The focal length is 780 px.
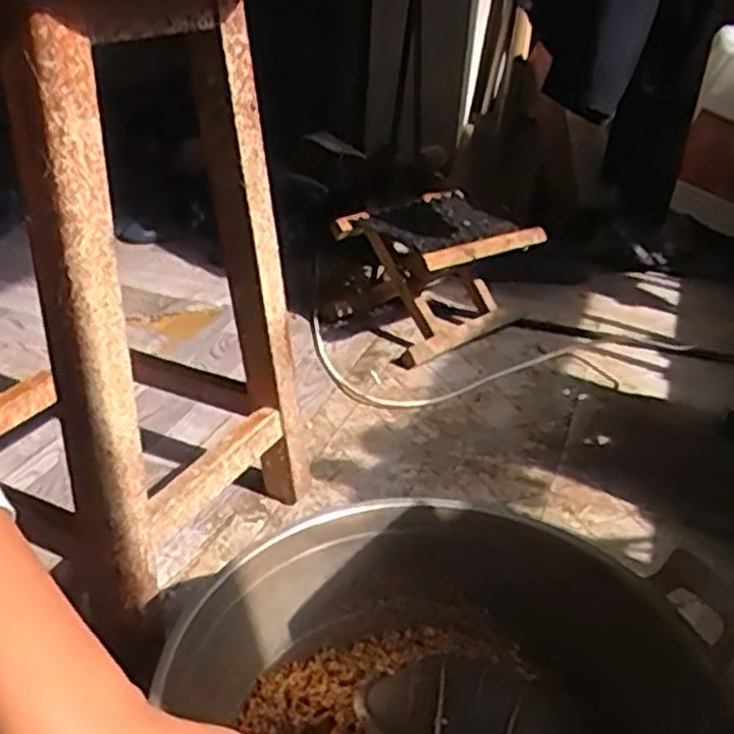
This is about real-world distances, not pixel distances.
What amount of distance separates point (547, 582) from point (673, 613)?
0.10m

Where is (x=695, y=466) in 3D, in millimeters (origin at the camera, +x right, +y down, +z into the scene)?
(443, 134, 1048)

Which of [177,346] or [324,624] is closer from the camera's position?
[324,624]

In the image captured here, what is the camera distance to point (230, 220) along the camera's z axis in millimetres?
783

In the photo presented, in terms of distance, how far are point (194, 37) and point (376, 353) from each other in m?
0.69

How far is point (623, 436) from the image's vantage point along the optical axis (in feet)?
3.66

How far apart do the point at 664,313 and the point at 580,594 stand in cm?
95.1

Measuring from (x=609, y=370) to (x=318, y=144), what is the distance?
1.17 m

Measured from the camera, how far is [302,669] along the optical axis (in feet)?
2.13

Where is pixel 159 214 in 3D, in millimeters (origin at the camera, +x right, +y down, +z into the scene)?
(-433, -318, 1623)

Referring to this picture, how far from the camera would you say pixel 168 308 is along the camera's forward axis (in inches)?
55.38

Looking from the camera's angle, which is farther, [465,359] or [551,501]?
[465,359]

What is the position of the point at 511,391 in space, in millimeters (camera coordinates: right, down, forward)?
(226, 39, 1219)

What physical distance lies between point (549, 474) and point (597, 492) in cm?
6.4

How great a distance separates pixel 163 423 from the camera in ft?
3.58

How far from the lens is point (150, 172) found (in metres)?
1.61

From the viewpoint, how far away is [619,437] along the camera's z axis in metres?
1.12

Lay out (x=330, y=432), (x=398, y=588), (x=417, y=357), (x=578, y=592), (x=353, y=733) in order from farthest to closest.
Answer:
1. (x=417, y=357)
2. (x=330, y=432)
3. (x=398, y=588)
4. (x=578, y=592)
5. (x=353, y=733)

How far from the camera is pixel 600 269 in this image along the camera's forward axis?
1.71 metres

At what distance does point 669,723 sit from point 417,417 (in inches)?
23.76

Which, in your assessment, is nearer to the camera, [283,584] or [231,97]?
[283,584]

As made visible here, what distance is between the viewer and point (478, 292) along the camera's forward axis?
1369 mm

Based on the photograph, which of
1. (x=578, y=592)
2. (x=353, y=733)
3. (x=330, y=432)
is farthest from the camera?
(x=330, y=432)
